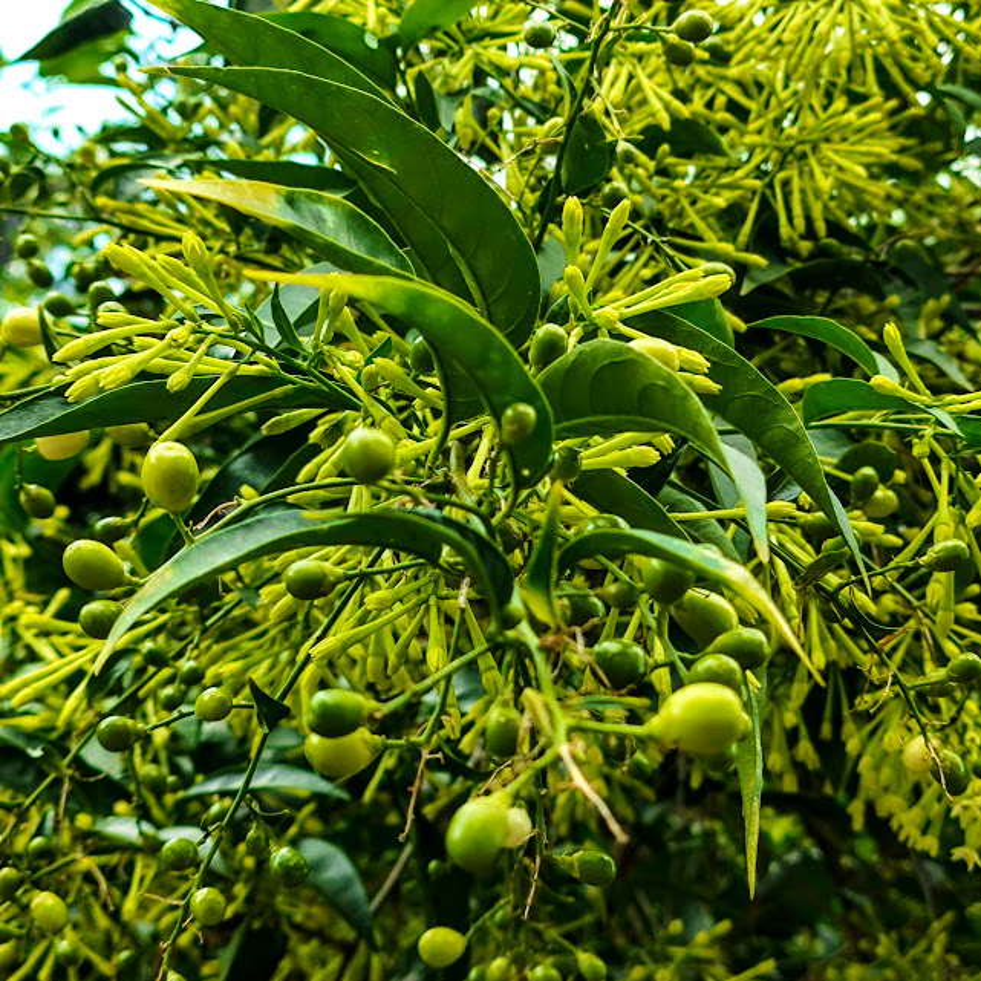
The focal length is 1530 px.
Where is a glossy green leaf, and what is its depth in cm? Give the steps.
Pixel: (320, 533)
Edge pixels: (140, 588), (495, 545)
Size in pixels = √((495 − 140)² + (588 − 545)²) = 358 px
Actual size ≈ 4.9 cm
Distance = focal length × actual size / size in pixels = 1530 × 4.9 / 358 = 20.9 cm
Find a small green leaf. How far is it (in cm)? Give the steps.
Pixel: (303, 221)
Edge pixels: (141, 181), (410, 267)
Size in pixels = √((410 − 141)² + (267 − 181)²) = 282 px
Actual size ≈ 4.0 cm
Distance = focal length × actual size / size in pixels = 1530 × 4.0 / 282 = 21.7 cm
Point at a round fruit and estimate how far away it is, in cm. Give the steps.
Pixel: (701, 720)
Edge pixels: (648, 724), (749, 717)
Size in pixels = √((749 − 648)² + (724 − 717)²) = 101 px
Actual size ≈ 1.3 cm
Distance = focal length × actual size / size in pixels = 1530 × 1.3 / 101 = 19.7 cm
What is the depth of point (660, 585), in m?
0.214
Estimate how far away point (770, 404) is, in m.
0.248
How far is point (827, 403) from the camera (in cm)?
28.5
